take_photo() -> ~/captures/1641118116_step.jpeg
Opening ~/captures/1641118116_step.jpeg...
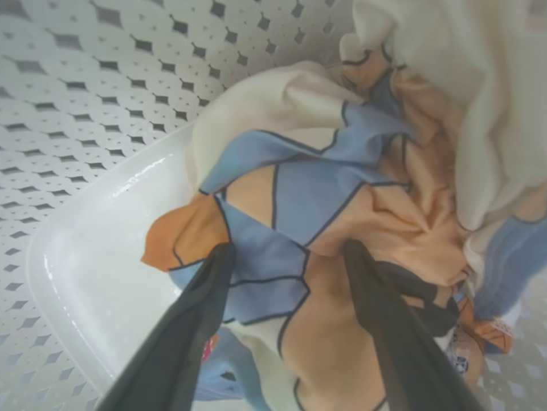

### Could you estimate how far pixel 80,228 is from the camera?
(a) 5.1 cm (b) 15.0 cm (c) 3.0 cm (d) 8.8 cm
b

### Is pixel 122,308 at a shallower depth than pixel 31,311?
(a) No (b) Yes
a

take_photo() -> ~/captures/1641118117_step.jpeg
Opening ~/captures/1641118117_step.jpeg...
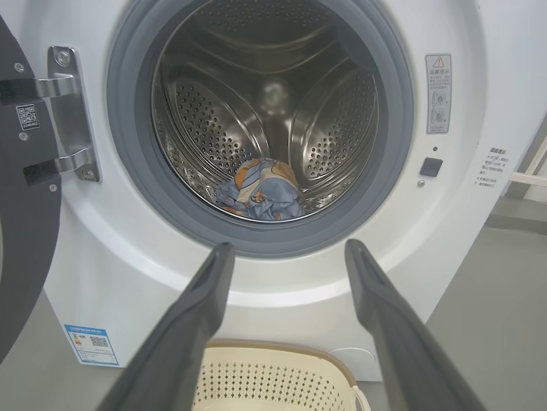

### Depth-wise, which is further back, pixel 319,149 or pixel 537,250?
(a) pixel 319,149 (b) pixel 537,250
b

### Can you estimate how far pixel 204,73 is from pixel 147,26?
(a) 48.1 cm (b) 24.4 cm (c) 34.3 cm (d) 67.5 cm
c

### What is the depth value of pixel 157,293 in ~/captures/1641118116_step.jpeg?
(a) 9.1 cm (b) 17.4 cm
b

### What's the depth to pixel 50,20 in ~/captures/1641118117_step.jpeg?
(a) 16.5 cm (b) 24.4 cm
b

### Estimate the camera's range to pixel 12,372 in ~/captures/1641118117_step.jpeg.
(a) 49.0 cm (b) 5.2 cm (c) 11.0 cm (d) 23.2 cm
a

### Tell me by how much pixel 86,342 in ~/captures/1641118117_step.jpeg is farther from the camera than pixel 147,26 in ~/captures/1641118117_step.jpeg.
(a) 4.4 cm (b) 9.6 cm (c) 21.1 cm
c

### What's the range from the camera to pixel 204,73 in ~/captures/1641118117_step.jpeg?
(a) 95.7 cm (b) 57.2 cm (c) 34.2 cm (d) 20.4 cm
b

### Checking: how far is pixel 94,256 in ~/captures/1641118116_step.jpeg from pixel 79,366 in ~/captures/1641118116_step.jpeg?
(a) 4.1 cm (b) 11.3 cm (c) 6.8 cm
c

